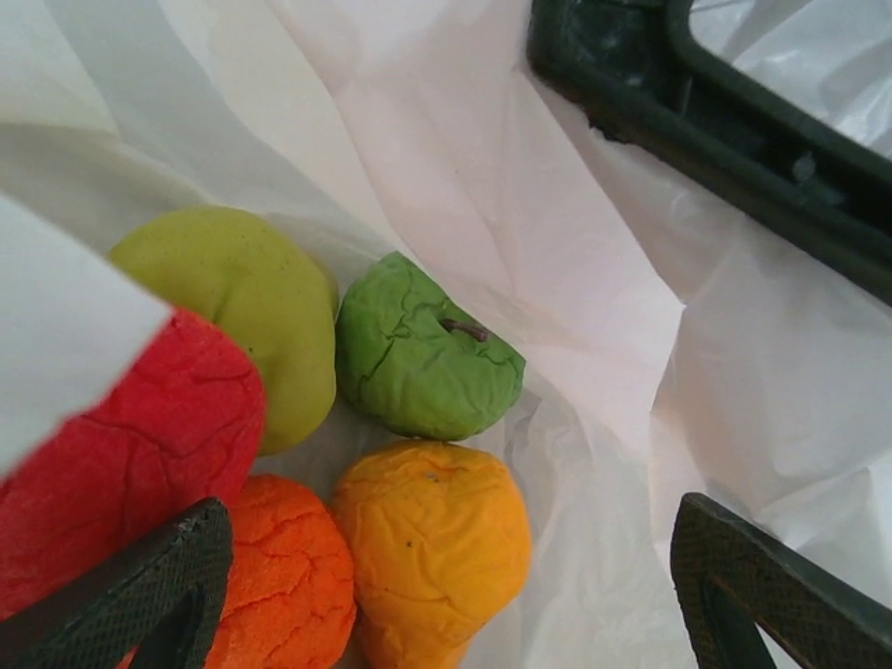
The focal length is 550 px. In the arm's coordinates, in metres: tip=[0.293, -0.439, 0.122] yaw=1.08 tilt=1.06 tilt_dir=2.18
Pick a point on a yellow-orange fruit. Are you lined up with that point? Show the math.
Yellow-orange fruit: pixel (435, 535)
Spot straight below the gripper: (303, 539)
Gap right in the picture ≈ 0.036 m
Gap up in the picture ≈ 0.002 m
Picture right, in the arm's axes = (cos(yaw), sin(yaw)) = (cos(1.08), sin(1.08)) = (0.471, 0.882)
Picture up, in the arm's axes = (-sin(yaw), cos(yaw)) = (-0.882, 0.471)
Move = gap right × picture right + gap up × picture up = 0.036 × (0.471, 0.882) + 0.002 × (-0.882, 0.471) = (0.015, 0.033) m
Goal = tip + move = (0.293, -0.439) + (0.015, 0.033) = (0.308, -0.406) m
Length of the move = √(0.015² + 0.033²) = 0.036 m
Lined up (within 0.02 m)? 0.036 ≥ 0.02, so no
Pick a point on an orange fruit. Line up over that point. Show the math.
Orange fruit: pixel (286, 593)
Spot straight below the gripper: (303, 539)
Gap right in the picture ≈ -0.004 m
Gap up in the picture ≈ -0.012 m
Picture right, in the arm's axes = (cos(yaw), sin(yaw)) = (cos(1.08), sin(1.08)) = (0.471, 0.882)
Picture up, in the arm's axes = (-sin(yaw), cos(yaw)) = (-0.882, 0.471)
Move = gap right × picture right + gap up × picture up = -0.004 × (0.471, 0.882) + (-0.012) × (-0.882, 0.471) = (0.009, -0.009) m
Goal = tip + move = (0.293, -0.439) + (0.009, -0.009) = (0.302, -0.448) m
Length of the move = √(0.009² + (-0.009)²) = 0.013 m
Lined up to begin with (within 0.02 m)? 0.013 < 0.02, so yes
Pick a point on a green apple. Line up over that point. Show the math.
Green apple: pixel (418, 363)
Spot straight below the gripper: (303, 539)
Gap right in the picture ≈ 0.031 m
Gap up in the picture ≈ 0.054 m
Picture right, in the arm's axes = (cos(yaw), sin(yaw)) = (cos(1.08), sin(1.08)) = (0.471, 0.882)
Picture up, in the arm's axes = (-sin(yaw), cos(yaw)) = (-0.882, 0.471)
Move = gap right × picture right + gap up × picture up = 0.031 × (0.471, 0.882) + 0.054 × (-0.882, 0.471) = (-0.033, 0.053) m
Goal = tip + move = (0.293, -0.439) + (-0.033, 0.053) = (0.260, -0.386) m
Length of the move = √((-0.033)² + 0.053²) = 0.062 m
Lined up to begin with (within 0.02 m)? 0.062 ≥ 0.02, so no
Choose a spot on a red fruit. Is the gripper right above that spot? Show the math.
Red fruit: pixel (126, 460)
Spot straight below the gripper: (303, 539)
Gap right in the picture ≈ -0.049 m
Gap up in the picture ≈ 0.009 m
Picture right, in the arm's axes = (cos(yaw), sin(yaw)) = (cos(1.08), sin(1.08)) = (0.471, 0.882)
Picture up, in the arm's axes = (-sin(yaw), cos(yaw)) = (-0.882, 0.471)
Move = gap right × picture right + gap up × picture up = -0.049 × (0.471, 0.882) + 0.009 × (-0.882, 0.471) = (-0.031, -0.039) m
Goal = tip + move = (0.293, -0.439) + (-0.031, -0.039) = (0.262, -0.478) m
Length of the move = √((-0.031)² + (-0.039)²) = 0.050 m
Lined up (within 0.02 m)? 0.050 ≥ 0.02, so no
